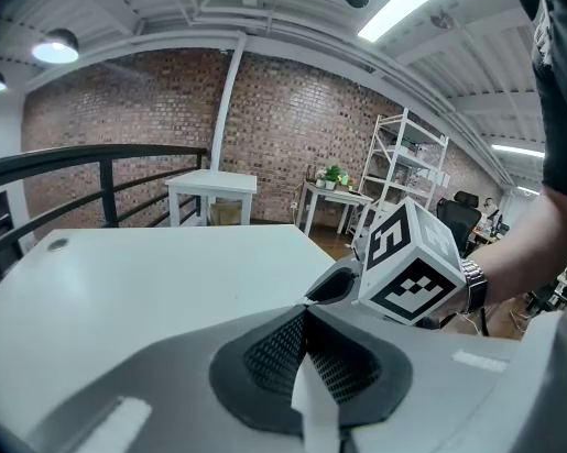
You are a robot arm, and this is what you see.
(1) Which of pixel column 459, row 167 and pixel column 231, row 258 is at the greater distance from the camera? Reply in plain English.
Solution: Pixel column 459, row 167, by depth.
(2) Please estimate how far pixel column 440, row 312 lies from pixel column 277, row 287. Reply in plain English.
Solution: approx 0.26 metres
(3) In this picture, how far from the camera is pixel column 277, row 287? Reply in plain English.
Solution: Around 0.30 metres.
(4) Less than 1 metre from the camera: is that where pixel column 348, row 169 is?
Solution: No
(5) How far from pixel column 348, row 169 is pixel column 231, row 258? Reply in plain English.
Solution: My estimate is 2.48 metres.
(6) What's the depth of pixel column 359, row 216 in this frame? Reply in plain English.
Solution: Maybe 2.57 metres.
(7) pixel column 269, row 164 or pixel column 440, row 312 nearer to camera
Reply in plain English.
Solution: Looks like pixel column 440, row 312.
